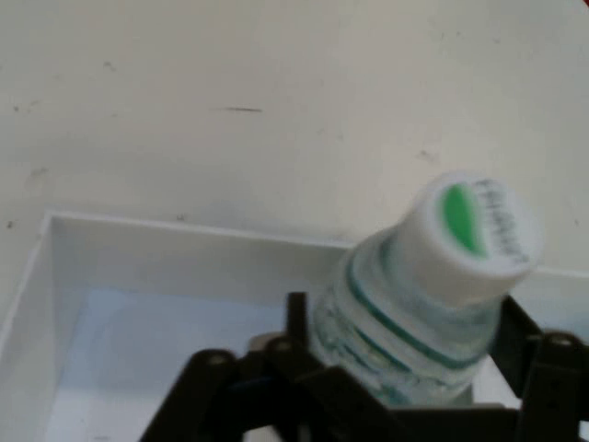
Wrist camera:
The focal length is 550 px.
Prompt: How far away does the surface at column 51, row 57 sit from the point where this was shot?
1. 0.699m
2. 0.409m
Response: 2.

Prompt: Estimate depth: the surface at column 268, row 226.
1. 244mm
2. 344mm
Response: 2.

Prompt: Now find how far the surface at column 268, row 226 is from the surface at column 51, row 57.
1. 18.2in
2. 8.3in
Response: 2.

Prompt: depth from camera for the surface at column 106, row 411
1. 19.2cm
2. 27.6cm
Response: 2.

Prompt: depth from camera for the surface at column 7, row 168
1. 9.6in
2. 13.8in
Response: 2.

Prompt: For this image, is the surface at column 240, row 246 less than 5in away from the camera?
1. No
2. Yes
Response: 1.

